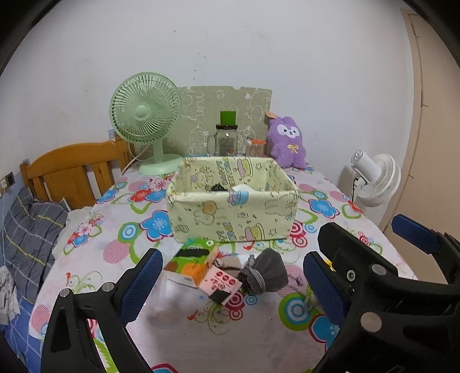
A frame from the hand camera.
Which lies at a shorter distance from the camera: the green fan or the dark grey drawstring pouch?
I'd say the dark grey drawstring pouch.

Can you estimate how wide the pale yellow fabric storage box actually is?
I'd say 19 centimeters.

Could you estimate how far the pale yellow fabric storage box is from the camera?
Around 25 centimeters.

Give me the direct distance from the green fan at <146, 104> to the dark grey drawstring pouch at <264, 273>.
Estimated: 46 centimeters.

